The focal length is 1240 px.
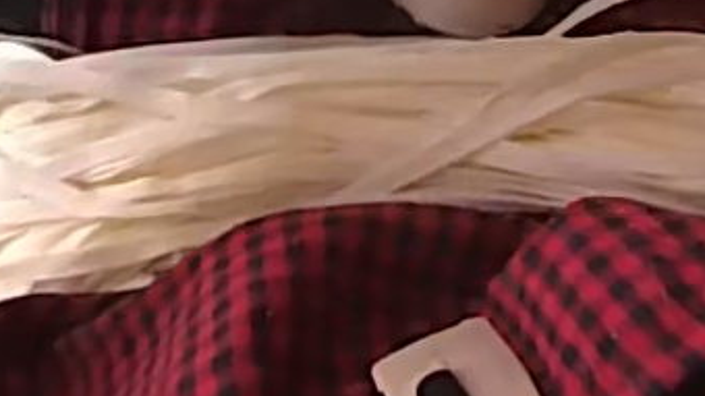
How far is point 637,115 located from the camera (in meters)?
0.36

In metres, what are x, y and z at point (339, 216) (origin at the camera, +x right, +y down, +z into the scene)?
(-0.003, 0.005, 0.323)

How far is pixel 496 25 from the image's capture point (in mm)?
437

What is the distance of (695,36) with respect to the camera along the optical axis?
15.11 inches

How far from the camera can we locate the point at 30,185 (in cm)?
41.3

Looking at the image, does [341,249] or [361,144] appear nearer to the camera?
[341,249]

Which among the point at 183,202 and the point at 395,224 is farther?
the point at 183,202

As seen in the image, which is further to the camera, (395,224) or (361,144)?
(361,144)

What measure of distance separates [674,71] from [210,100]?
14.6cm

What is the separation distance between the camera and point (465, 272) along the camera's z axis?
33.1 cm

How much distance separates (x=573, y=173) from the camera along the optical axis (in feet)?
1.16

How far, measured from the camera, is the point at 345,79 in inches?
15.16

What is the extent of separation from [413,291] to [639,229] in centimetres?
6.8

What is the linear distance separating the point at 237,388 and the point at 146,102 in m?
0.15

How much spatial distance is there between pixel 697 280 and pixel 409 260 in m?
0.09

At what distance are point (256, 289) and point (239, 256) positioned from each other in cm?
1.8

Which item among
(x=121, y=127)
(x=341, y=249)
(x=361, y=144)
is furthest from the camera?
(x=121, y=127)

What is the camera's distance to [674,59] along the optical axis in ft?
1.23

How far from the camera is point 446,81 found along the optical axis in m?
0.37

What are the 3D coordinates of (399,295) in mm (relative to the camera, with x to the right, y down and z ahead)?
(12, 25, 323)

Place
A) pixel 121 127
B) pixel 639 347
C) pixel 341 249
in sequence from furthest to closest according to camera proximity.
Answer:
1. pixel 121 127
2. pixel 341 249
3. pixel 639 347

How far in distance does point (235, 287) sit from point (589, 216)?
88 mm

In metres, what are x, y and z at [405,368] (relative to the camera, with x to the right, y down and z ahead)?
(0.012, 0.040, 0.292)
